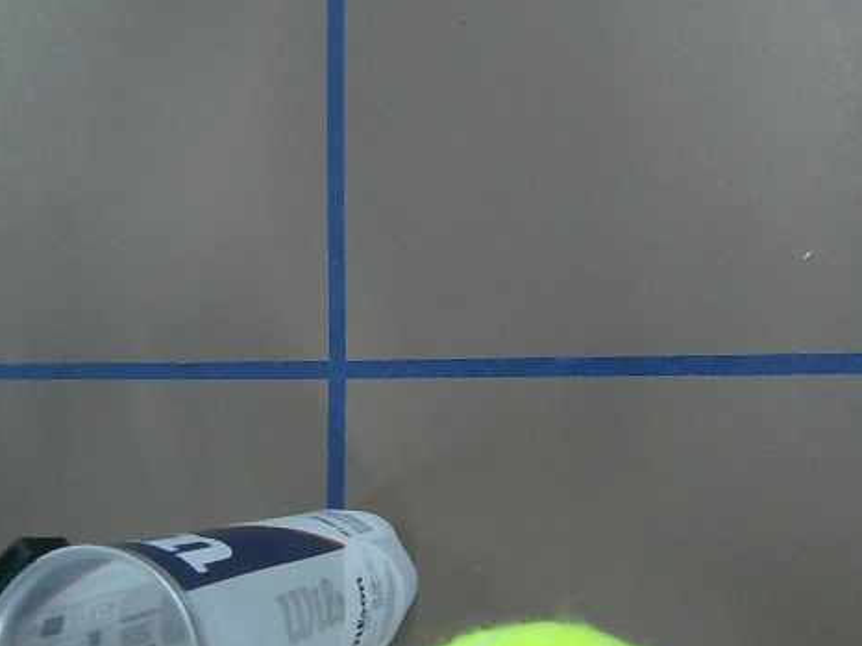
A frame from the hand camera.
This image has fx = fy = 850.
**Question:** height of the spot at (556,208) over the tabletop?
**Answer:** It's 0.0 in up.

